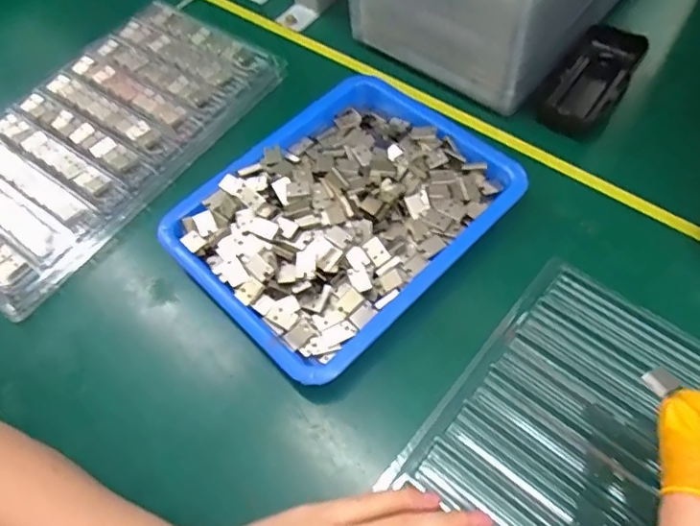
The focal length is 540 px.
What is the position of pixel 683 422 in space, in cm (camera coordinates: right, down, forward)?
(14.2, 6.8, 23.2)

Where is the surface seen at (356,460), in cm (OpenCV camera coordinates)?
(0.4, 12.6, 34.8)

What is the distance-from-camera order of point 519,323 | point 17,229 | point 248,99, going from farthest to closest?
1. point 248,99
2. point 17,229
3. point 519,323

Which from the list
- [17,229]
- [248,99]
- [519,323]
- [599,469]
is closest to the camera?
[599,469]

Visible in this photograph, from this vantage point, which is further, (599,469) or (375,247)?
(375,247)

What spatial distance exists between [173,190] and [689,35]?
1.509ft

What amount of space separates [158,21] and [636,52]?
1.390 ft

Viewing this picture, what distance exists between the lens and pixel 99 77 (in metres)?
0.48

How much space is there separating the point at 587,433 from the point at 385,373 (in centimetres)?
12.4

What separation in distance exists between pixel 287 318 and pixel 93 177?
7.95 inches

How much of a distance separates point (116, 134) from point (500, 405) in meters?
0.36

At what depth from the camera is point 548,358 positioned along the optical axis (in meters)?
0.34

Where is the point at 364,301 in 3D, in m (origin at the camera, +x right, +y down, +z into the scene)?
(0.009, 0.025, 0.347)

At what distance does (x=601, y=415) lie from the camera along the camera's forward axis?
0.32m

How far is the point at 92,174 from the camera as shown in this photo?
42.2 cm

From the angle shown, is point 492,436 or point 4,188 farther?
point 4,188

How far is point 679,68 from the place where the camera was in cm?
45.9

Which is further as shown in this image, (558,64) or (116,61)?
(116,61)

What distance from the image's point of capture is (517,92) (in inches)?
16.68

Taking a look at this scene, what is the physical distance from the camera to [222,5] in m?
0.54

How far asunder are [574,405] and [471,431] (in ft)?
0.21

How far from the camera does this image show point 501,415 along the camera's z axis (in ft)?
1.06

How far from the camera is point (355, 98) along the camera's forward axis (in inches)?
17.41
